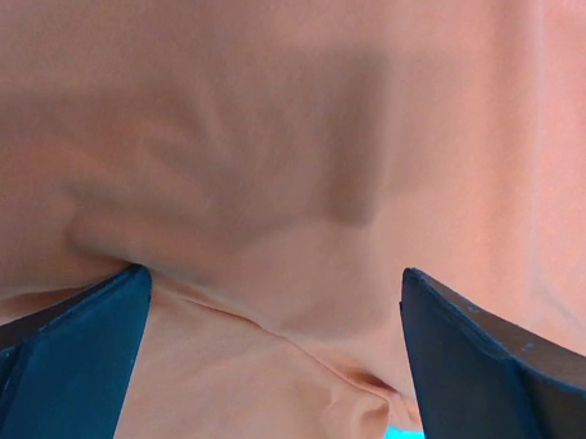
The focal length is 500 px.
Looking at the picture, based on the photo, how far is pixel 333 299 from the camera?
0.641ft

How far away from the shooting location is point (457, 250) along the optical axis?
21.3 cm

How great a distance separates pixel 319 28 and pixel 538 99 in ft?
0.327

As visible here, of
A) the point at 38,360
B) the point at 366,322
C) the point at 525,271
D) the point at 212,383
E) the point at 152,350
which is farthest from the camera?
the point at 525,271

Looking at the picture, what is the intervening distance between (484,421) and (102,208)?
0.106 metres

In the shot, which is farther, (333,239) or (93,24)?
(333,239)

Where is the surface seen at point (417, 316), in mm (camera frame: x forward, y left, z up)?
(129, -32, -25)

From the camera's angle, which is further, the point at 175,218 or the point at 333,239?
the point at 333,239

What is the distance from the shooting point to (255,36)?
12.9 cm

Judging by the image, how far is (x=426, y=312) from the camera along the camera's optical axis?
4.74 inches

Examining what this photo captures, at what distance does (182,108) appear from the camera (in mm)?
131

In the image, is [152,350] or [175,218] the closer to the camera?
[175,218]

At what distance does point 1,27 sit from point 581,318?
325 millimetres

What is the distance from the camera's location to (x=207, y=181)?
14.5cm

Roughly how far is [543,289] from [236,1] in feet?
0.728

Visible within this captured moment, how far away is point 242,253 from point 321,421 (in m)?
0.112

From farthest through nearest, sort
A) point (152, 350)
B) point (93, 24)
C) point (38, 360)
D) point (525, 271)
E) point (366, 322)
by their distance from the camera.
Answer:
1. point (525, 271)
2. point (366, 322)
3. point (152, 350)
4. point (93, 24)
5. point (38, 360)

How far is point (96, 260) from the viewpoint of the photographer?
0.468 ft

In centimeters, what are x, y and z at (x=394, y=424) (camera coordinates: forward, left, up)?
(26.4, -5.4, -10.9)

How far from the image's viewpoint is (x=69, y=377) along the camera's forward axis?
0.100 metres

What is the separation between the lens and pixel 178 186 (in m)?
0.142

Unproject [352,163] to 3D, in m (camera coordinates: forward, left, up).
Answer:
(0.164, -0.019, 0.018)

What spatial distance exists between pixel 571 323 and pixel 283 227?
0.739ft
